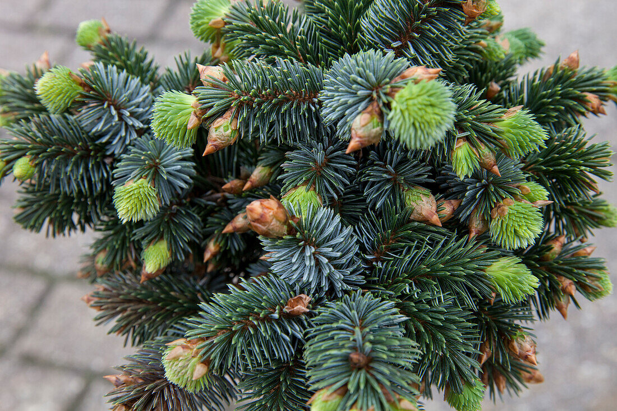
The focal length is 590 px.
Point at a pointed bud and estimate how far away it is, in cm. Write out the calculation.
Position in the image: (185, 364)
Edge pixels: (176, 340), (197, 391)
Span in pixels = √((197 - 176)² + (391 - 340)²) = 55 px
Actual span ≈ 1.6 cm
Distance = focal length · actual span / span in pixels = 590 · 1.6 / 55 = 17.2 cm
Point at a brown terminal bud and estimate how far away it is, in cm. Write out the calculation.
Position in the image: (365, 128)
Edge pixels: (349, 153), (378, 104)
Span in pixels = √((378 - 349)² + (153 - 104)²) = 57 px
Actual span ≈ 1.5 cm
Distance = focal length · actual span / span in pixels = 590 · 1.5 / 57 = 15.5 cm
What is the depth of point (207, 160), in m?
0.227
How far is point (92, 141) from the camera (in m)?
0.210
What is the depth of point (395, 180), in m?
0.185
